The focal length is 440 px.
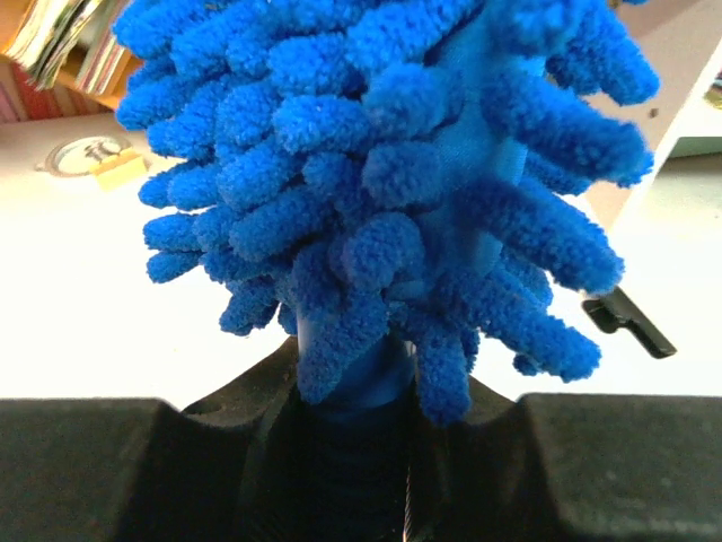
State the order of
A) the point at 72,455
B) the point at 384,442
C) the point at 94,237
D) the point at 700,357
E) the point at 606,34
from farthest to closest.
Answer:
the point at 94,237 > the point at 700,357 > the point at 384,442 > the point at 606,34 > the point at 72,455

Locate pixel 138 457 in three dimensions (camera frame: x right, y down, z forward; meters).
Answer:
(-0.017, 0.014, 0.033)

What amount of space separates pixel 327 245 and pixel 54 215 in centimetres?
51.0

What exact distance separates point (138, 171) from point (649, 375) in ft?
1.770

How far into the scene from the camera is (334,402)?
87mm

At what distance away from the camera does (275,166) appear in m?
0.066

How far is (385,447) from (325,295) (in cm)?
4.2

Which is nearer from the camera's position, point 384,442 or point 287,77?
point 287,77

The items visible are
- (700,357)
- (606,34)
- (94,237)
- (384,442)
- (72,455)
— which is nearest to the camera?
(72,455)

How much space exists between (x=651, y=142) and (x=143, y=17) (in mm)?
413

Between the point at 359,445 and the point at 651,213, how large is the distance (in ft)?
1.611

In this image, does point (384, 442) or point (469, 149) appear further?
point (384, 442)

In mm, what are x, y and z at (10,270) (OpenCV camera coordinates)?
(-332, 0, 415)

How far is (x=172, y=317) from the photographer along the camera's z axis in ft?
1.241

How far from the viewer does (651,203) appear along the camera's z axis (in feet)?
1.557

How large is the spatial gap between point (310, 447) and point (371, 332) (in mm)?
40

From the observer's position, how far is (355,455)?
94mm

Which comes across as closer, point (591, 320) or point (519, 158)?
point (519, 158)

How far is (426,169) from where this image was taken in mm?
60

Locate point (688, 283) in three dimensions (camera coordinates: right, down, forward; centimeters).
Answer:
(29.9, 1.2, 40.1)

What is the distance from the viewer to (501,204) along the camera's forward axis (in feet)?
0.205

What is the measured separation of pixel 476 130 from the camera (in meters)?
0.061

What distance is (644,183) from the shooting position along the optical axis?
0.389 m
